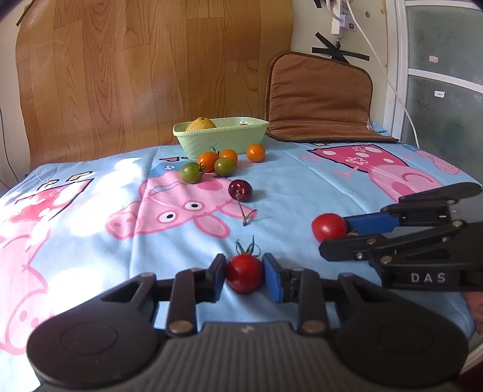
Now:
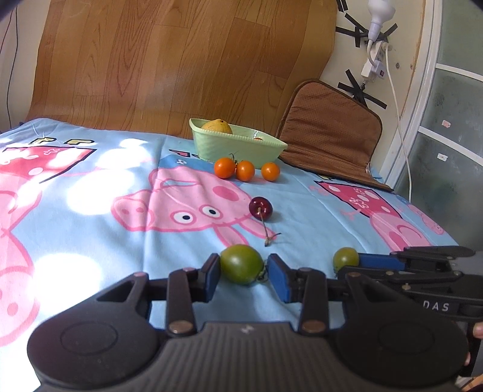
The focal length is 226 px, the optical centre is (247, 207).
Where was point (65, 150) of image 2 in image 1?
[67, 187]
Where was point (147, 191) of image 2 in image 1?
[136, 202]
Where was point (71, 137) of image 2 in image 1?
[72, 173]
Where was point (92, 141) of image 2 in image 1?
[90, 171]
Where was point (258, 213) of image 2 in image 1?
[236, 195]
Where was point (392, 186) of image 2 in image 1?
[399, 136]
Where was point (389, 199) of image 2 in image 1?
[394, 150]
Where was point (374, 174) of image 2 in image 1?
[378, 128]
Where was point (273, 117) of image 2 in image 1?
[256, 100]
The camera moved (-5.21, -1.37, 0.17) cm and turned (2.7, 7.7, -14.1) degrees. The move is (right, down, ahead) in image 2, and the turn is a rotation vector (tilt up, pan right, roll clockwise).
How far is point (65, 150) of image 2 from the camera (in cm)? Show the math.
Match in image 1: (67, 187)
Lens distortion: too large to triangulate
Depth by eye ≈ 26.2 cm
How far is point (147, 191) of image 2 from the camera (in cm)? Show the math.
Match in image 1: (136, 202)
Lens distortion: too large to triangulate
Depth by eye ≈ 22.7 cm
